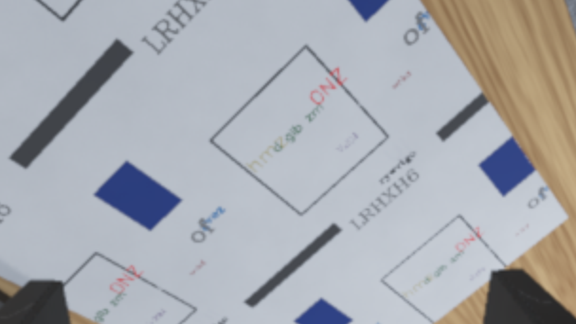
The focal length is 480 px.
the sheet of paper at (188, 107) side-to-side offset from the jaws (inches): left 1.4
left or right from the gripper to the surface at (234, 290): left
end effector advance needed to reach the surface at (234, 290) (inches): 4.6
